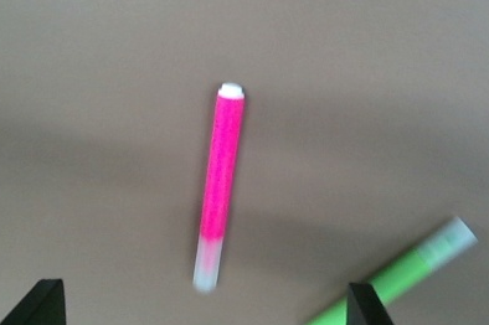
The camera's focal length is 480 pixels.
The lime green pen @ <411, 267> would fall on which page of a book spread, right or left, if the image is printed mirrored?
Left.
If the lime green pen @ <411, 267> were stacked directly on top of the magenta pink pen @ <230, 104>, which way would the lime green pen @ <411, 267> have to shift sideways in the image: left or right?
Left.
